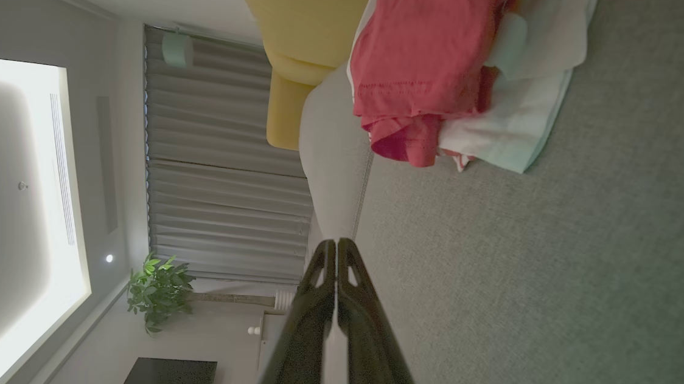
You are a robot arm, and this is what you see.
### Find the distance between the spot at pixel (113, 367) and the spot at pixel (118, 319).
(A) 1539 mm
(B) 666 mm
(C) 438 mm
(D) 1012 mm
B

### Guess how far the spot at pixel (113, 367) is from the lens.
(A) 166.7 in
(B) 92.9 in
B

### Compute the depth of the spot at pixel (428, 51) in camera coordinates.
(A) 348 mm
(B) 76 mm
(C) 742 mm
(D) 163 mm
D

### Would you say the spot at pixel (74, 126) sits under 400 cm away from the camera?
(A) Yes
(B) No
A

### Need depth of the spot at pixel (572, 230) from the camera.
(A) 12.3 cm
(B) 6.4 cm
A

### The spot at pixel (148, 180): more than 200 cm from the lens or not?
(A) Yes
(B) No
A

